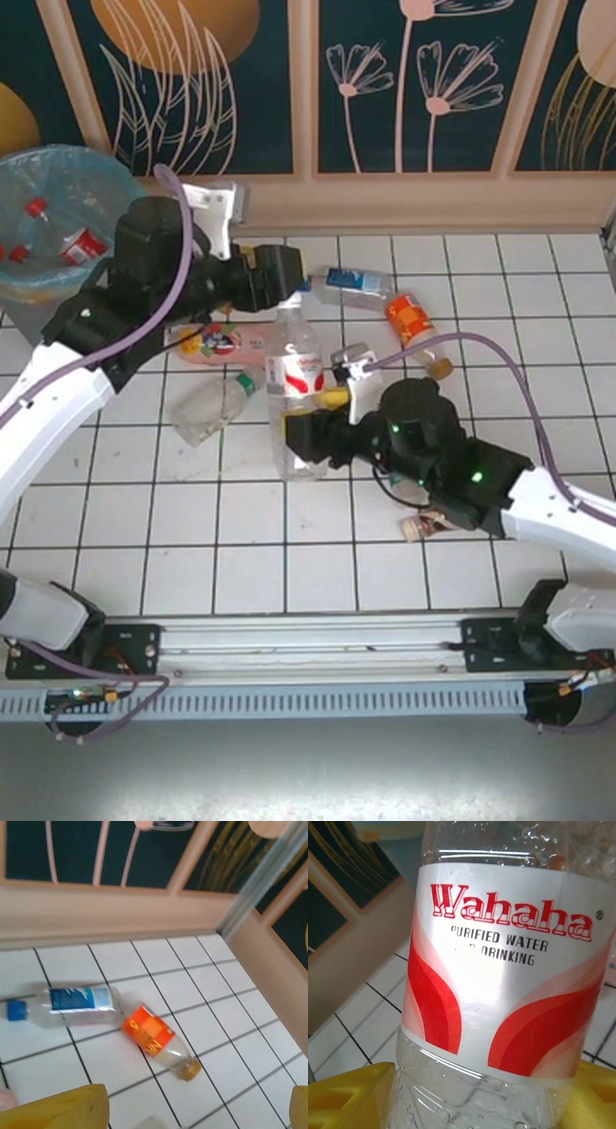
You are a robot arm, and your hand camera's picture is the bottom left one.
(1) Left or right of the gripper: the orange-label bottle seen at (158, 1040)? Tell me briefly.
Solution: Looks like left.
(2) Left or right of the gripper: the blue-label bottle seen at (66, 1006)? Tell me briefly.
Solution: Looks like left.
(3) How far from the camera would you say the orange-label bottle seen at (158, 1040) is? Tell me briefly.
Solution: That's 46.5 centimetres.
